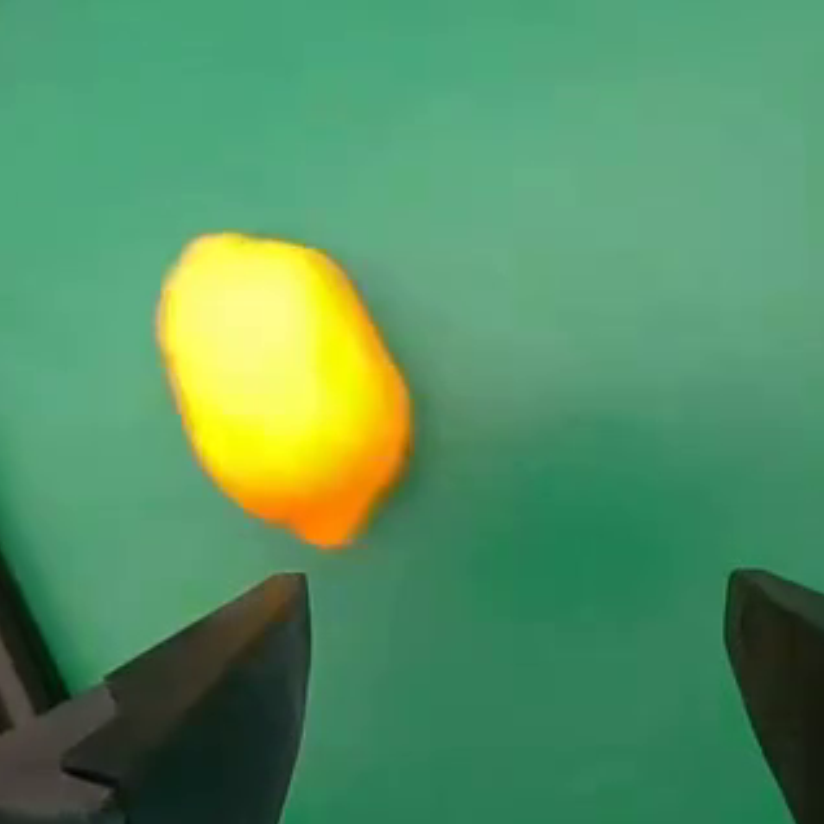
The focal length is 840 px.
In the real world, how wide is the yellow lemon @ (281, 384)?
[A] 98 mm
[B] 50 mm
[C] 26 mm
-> [B]
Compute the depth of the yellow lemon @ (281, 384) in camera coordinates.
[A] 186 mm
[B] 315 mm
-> [A]
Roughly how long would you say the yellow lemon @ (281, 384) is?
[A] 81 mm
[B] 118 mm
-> [A]
